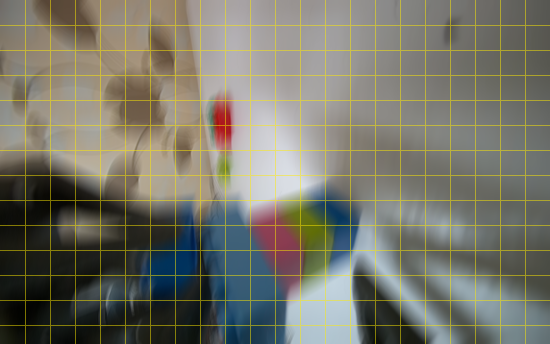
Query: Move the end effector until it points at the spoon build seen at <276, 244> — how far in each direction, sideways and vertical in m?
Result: 0.000 m left; 0.020 m up.
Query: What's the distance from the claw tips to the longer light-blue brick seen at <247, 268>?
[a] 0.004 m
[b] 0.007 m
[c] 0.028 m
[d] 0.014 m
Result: [c]
